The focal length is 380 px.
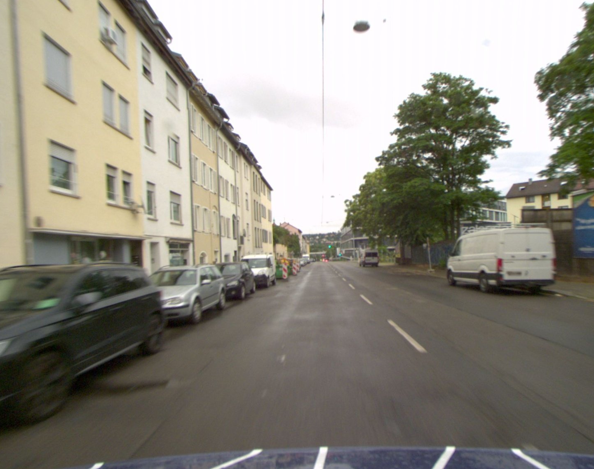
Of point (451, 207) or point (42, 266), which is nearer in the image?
point (42, 266)

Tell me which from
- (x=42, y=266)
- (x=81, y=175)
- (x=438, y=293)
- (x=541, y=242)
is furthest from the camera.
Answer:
(x=438, y=293)

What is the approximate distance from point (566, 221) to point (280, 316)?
1756cm

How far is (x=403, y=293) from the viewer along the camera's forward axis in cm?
1706

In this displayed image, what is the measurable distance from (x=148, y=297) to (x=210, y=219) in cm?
2137

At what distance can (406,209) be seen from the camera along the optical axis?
32908 millimetres

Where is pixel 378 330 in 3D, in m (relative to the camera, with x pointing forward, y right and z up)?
(8.69, 1.96, -2.30)

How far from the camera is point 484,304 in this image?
11833mm

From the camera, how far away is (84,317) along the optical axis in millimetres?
4581

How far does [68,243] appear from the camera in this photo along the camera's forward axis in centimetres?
1207

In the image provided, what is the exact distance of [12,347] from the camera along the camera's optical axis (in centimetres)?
375

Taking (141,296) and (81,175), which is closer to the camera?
(141,296)

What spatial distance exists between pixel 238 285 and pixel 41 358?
10.5 meters

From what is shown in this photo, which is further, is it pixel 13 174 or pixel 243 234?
pixel 243 234

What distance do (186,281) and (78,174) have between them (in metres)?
5.08

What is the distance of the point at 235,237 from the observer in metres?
35.4

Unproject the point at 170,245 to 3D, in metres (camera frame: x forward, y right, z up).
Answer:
(20.03, -6.48, -0.64)

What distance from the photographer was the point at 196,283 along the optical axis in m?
10.2

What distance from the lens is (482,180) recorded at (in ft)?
89.3

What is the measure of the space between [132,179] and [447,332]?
46.5 feet

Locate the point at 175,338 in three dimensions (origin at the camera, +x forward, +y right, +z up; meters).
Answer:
(8.57, -2.69, -2.37)

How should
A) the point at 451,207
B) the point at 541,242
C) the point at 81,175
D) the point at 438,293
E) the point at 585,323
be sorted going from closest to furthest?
the point at 585,323 → the point at 541,242 → the point at 81,175 → the point at 438,293 → the point at 451,207

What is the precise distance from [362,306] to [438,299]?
3.13 meters
